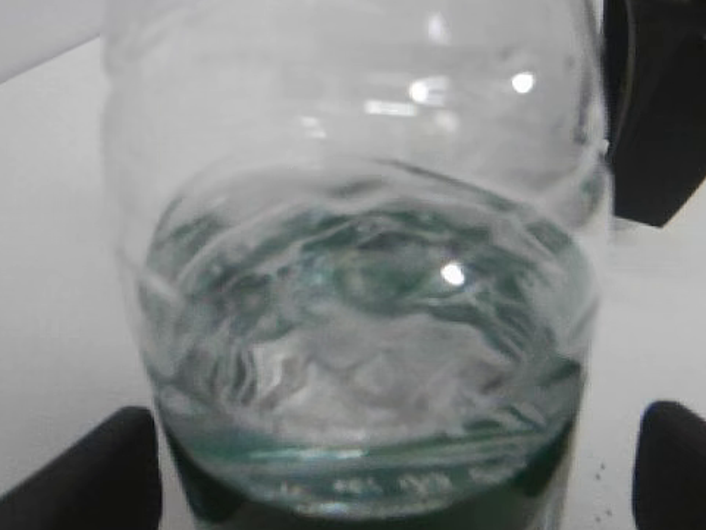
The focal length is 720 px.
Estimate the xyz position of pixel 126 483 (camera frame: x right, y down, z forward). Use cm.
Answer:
(-3.3, 3.2, 10.7)

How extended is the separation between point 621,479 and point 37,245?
0.710 ft

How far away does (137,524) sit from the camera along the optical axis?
0.111 metres

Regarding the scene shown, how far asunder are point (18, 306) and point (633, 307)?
204mm

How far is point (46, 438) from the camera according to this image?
0.657 feet

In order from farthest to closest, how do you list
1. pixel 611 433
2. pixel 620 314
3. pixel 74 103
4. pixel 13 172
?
pixel 74 103
pixel 13 172
pixel 620 314
pixel 611 433

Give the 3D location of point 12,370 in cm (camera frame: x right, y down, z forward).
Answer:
(-10.1, 3.1, 22.1)

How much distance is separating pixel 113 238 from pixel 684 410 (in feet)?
0.728

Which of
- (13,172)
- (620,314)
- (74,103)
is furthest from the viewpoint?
(74,103)

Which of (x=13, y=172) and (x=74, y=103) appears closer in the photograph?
(x=13, y=172)

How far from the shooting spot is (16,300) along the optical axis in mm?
249

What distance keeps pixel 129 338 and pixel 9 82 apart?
240 mm

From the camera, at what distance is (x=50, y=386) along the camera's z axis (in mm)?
215

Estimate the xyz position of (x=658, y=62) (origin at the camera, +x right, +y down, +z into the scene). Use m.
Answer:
(0.084, -0.056, 0.195)

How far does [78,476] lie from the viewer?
9.6 centimetres

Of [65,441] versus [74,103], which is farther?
[74,103]

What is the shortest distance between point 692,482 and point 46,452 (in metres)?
0.162

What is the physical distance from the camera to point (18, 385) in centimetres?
21.6

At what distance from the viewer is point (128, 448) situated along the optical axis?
4.23 inches

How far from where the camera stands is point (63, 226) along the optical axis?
28.6cm

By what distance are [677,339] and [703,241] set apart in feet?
0.193

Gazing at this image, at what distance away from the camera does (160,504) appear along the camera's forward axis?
4.79 inches
